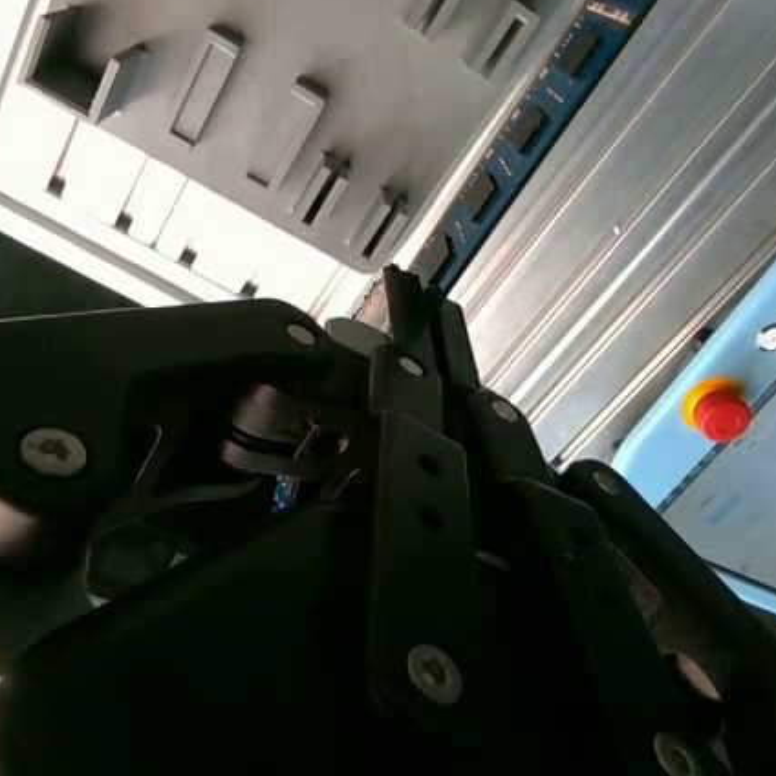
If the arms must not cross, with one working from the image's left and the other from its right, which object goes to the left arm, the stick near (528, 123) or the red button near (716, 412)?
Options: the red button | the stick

the stick

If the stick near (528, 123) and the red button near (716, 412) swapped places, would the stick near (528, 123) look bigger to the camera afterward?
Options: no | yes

no

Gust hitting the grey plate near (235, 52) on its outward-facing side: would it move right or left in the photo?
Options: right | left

right

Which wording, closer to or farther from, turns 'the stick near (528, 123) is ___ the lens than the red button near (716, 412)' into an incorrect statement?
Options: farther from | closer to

farther from

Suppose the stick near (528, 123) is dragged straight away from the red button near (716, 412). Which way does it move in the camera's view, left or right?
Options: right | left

left

